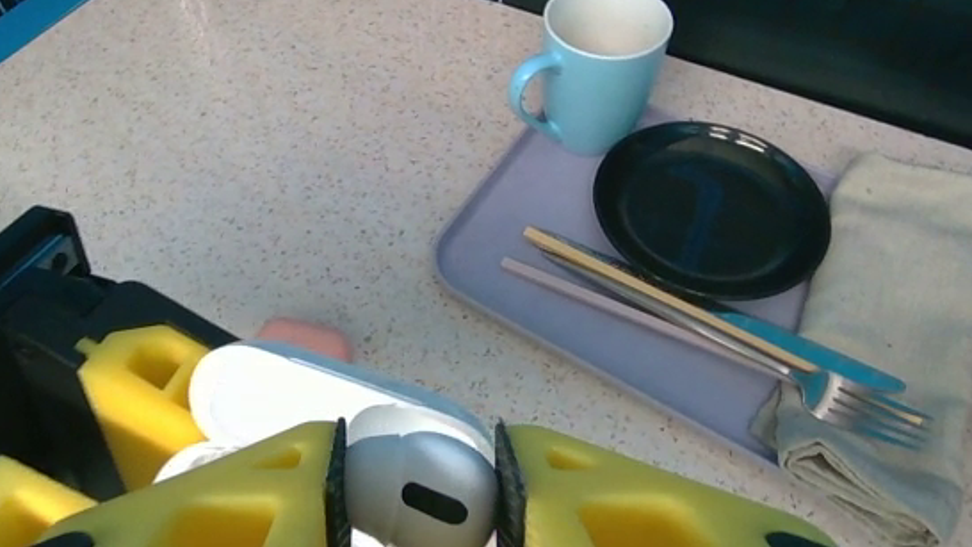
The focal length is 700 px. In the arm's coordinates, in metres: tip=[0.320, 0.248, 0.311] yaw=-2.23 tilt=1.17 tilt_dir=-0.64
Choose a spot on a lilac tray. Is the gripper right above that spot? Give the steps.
Lilac tray: pixel (511, 216)
Going straight down, the gripper lands at: (424, 460)
Error right in the picture ≈ 0.048 m
Error up in the picture ≈ 0.275 m
Picture right, in the arm's axes = (cos(yaw), sin(yaw)) = (cos(-2.23), sin(-2.23)) = (-0.612, -0.790)
Picture up, in the arm's axes = (-sin(yaw), cos(yaw)) = (0.790, -0.612)
Move = error right × picture right + error up × picture up = 0.048 × (-0.612, -0.790) + 0.275 × (0.790, -0.612) = (0.188, -0.206) m
New position = tip + move = (0.320, 0.248) + (0.188, -0.206) = (0.508, 0.042) m
Length of the move = √(0.188² + (-0.206)²) = 0.279 m
Lined up (within 0.02 m)? 0.279 ≥ 0.02, so no
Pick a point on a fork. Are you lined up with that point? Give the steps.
Fork: pixel (883, 417)
Going straight down, the gripper lands at: (424, 460)
Error right in the picture ≈ 0.230 m
Error up in the picture ≈ 0.118 m
Picture right, in the arm's axes = (cos(yaw), sin(yaw)) = (cos(-2.23), sin(-2.23)) = (-0.612, -0.790)
Picture up, in the arm's axes = (-sin(yaw), cos(yaw)) = (0.790, -0.612)
Move = error right × picture right + error up × picture up = 0.230 × (-0.612, -0.790) + 0.118 × (0.790, -0.612) = (-0.048, -0.254) m
New position = tip + move = (0.320, 0.248) + (-0.048, -0.254) = (0.272, -0.006) m
Length of the move = √((-0.048)² + (-0.254)²) = 0.258 m
Lined up (within 0.02 m)? 0.258 ≥ 0.02, so no
